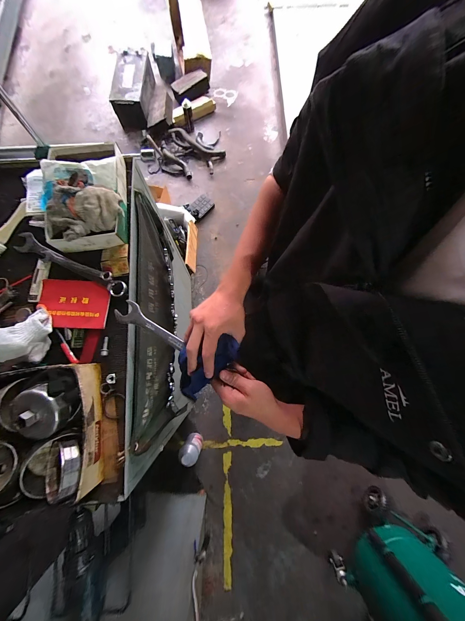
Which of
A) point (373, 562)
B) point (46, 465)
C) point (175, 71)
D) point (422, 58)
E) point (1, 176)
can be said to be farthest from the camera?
point (175, 71)

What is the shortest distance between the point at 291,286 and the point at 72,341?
430mm

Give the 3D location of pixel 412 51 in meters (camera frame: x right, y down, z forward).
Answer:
(0.101, -0.146, 0.127)

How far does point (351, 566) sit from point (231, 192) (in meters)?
2.241

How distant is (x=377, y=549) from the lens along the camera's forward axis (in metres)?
1.022

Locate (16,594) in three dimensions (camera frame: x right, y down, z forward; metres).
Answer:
(-0.645, 0.845, 0.673)

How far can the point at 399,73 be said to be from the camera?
0.132 meters

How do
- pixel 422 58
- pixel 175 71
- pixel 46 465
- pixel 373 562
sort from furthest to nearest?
1. pixel 175 71
2. pixel 373 562
3. pixel 46 465
4. pixel 422 58

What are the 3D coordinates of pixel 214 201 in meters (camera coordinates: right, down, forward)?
(-0.129, -0.766, 1.588)

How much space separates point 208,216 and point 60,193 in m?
1.237

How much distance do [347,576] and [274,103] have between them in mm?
3099

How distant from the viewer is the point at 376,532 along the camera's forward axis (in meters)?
1.100

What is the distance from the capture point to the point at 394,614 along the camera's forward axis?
3.038 feet

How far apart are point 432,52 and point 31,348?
1.933 ft

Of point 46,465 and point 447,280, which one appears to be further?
point 46,465

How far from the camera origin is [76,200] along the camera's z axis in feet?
1.394

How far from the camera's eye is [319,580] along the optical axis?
3.929ft

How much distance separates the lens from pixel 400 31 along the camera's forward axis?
133 millimetres

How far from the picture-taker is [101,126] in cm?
183.6

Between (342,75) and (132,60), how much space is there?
242.8 cm

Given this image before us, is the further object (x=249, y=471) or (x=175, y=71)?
(x=175, y=71)

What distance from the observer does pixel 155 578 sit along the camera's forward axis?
697 mm

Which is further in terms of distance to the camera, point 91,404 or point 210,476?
point 210,476
